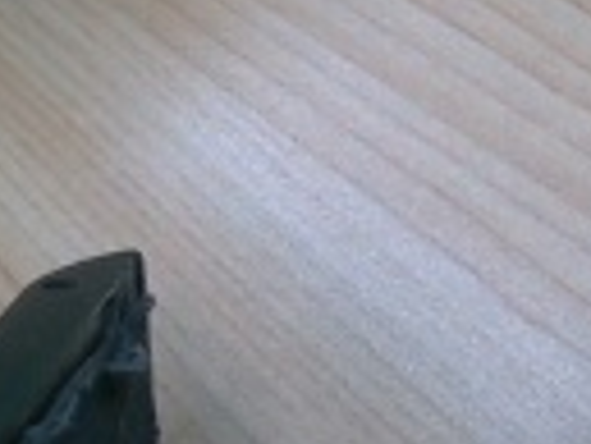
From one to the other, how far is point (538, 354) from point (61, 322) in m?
0.058

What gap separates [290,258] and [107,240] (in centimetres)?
2.2

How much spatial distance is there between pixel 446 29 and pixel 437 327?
4.5 cm

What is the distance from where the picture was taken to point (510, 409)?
0.360ft

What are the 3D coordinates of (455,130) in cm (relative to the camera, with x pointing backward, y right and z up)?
(-12.9, 2.1, 1.2)

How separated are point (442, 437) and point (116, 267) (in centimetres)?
4.2

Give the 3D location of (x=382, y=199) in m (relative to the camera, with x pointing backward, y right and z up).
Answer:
(-0.123, 0.011, 0.003)

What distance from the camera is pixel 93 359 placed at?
78 mm

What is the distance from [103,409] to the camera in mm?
77

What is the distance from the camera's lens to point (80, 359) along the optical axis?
0.076m

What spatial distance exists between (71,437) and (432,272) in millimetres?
59

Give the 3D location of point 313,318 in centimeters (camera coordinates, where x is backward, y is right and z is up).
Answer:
(-11.5, 0.2, -1.1)

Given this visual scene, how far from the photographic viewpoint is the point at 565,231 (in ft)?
0.400

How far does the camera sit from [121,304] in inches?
3.38

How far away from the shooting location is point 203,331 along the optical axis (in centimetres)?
11.4

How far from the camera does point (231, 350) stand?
113 millimetres

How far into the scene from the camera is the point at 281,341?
0.372ft
